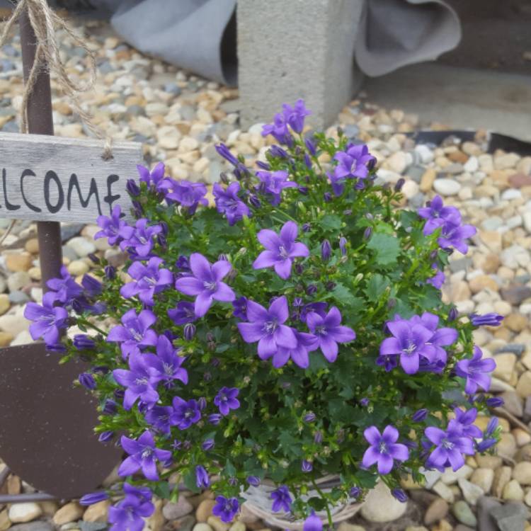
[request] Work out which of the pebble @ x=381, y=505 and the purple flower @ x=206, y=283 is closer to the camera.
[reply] Weighing the pebble @ x=381, y=505 against the purple flower @ x=206, y=283 for camera distance, the nearer is the purple flower.
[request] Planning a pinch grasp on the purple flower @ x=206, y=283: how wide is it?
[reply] The true width of the purple flower @ x=206, y=283 is 2.8 centimeters.
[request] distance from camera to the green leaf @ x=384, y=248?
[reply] From the viewpoint of this photo, the green leaf @ x=384, y=248 is 60.0 centimeters away.
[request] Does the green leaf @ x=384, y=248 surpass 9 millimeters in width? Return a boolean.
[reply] True
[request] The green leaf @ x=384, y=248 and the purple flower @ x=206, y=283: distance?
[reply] A straight line from the green leaf @ x=384, y=248 to the purple flower @ x=206, y=283 would be 11.8 centimeters long.
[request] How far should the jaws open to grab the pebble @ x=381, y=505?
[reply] The real width of the pebble @ x=381, y=505 is roughly 2.6 centimeters.
